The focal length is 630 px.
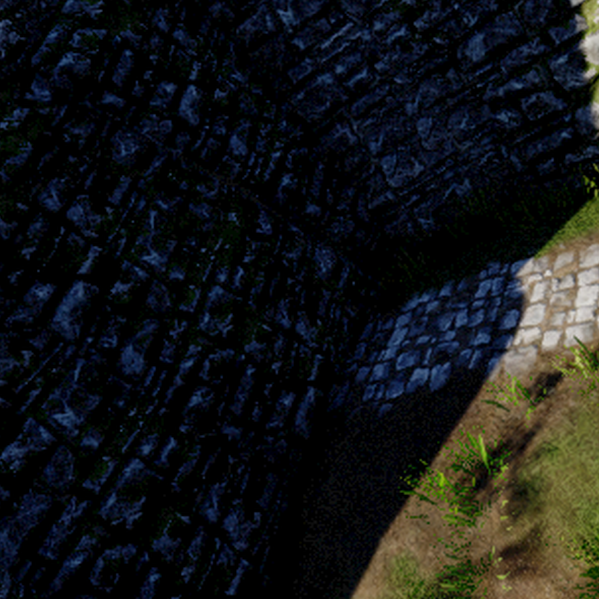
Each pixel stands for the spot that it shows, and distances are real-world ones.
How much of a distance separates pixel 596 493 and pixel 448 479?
1499mm

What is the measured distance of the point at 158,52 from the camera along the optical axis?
866 centimetres

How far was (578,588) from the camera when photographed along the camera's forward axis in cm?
503

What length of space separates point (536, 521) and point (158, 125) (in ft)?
21.1

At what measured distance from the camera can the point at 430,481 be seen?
20.0ft

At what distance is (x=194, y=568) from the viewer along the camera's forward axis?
710 centimetres

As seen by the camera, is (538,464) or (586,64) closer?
(538,464)

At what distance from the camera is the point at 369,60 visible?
9066 mm

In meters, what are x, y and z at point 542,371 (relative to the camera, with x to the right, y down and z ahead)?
(2.64, 0.76, 6.56)

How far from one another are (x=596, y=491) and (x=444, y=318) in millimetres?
3386

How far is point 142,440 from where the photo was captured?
729 cm

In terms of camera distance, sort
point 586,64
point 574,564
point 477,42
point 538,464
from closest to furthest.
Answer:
point 574,564 < point 538,464 < point 586,64 < point 477,42

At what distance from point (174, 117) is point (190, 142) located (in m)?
0.38

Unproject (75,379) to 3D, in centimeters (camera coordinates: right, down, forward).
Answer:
(-220, 76, 711)

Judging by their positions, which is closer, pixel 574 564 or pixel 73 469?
pixel 574 564

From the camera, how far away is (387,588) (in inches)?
239

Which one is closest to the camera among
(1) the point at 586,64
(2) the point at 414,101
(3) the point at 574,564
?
(3) the point at 574,564

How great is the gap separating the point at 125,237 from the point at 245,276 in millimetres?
1543

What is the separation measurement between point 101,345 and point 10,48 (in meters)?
3.77

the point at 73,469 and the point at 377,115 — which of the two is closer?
the point at 73,469

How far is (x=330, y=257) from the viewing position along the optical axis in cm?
943

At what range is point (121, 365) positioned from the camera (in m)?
7.39

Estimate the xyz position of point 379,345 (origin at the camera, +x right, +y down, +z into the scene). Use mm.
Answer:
(1178, 616, 8925)
